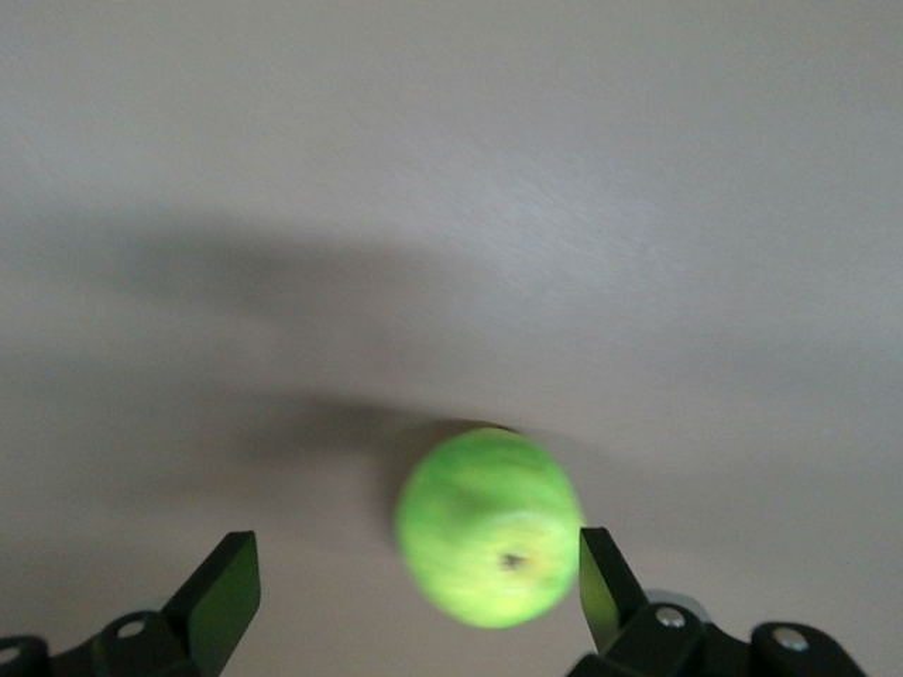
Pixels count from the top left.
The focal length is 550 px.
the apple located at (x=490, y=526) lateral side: Right.
